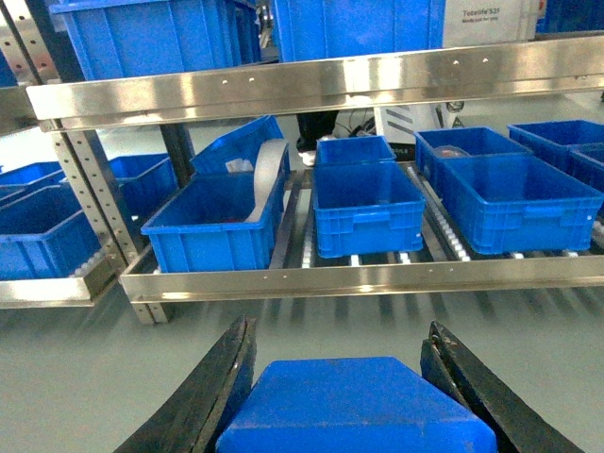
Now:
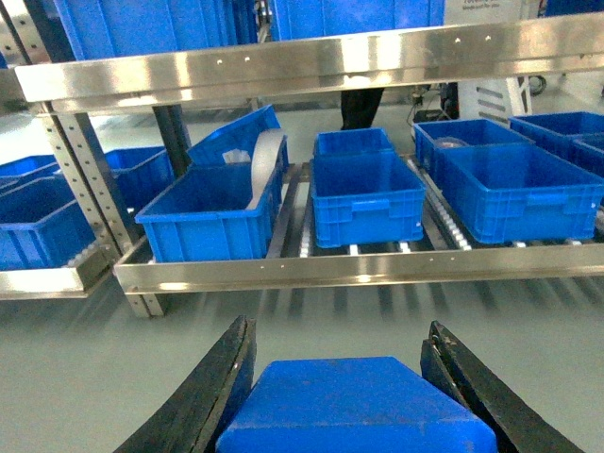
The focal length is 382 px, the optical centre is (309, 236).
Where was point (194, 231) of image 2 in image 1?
[199, 243]
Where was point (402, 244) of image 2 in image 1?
[402, 255]
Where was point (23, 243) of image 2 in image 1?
[31, 253]
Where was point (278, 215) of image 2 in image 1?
[281, 225]
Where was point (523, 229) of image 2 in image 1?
[521, 241]
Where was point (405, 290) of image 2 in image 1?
[405, 299]
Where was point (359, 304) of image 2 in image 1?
[359, 313]
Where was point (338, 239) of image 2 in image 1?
[339, 249]
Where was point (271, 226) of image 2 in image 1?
[273, 237]
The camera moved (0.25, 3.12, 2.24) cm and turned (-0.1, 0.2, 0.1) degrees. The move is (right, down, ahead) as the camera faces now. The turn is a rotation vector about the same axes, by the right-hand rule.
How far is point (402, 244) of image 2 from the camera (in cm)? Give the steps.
Same point in image 1: (402, 255)
Lens distortion: small
Without the rotation = (402, 255) rotated by (0.1, -0.2, -0.1) degrees = (401, 254)
Shift in y = 254 - 244 = 10 px
Pixels from centre = 254 - 236 = 18 px
Depth = (focal length · move down - pixels from centre · move ahead) / shift = (382 · 3.12 - 18 · 2.24) / 10 = (1191.84 - 40.32) / 10 = 1151.52 / 10 = 115.2 cm
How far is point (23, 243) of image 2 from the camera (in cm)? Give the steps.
Same point in image 1: (31, 253)
Lens distortion: small
Without the rotation = (31, 253) rotated by (0.1, -0.2, -0.1) degrees = (29, 253)
Shift in y = 253 - 243 = 10 px
Pixels from centre = 253 - 236 = 17 px
Depth = (focal length · move down - pixels from centre · move ahead) / shift = (382 · 3.12 - 17 · 2.24) / 10 = (1191.84 - 38.08) / 10 = 1153.76 / 10 = 115.4 cm
